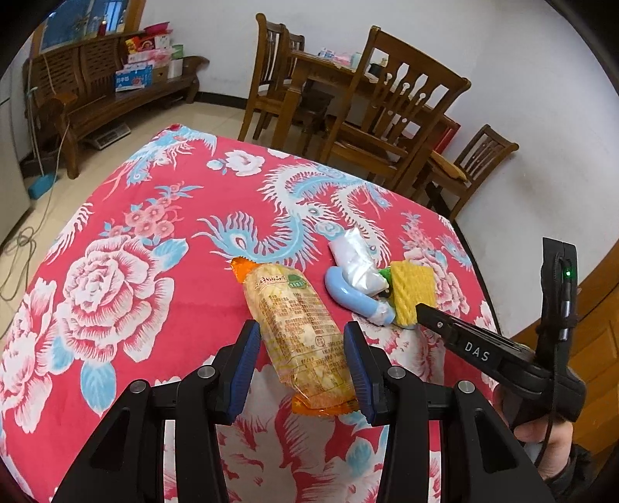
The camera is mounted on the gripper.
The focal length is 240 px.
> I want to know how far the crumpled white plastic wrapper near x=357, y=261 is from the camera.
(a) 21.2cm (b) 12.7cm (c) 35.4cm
a
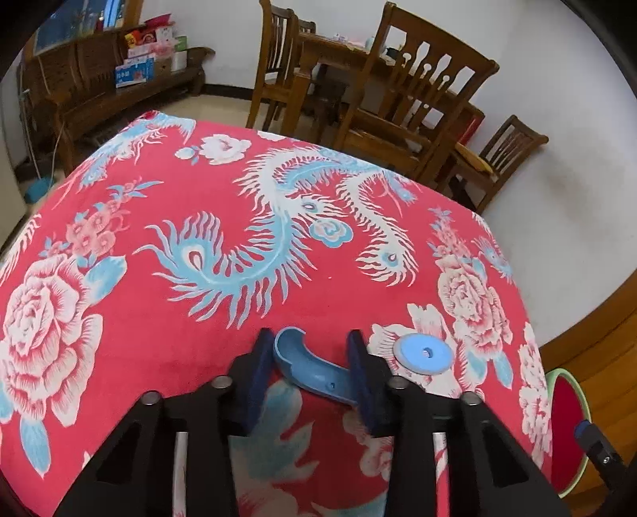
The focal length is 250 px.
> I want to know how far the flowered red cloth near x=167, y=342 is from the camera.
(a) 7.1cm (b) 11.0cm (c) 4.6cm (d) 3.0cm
b
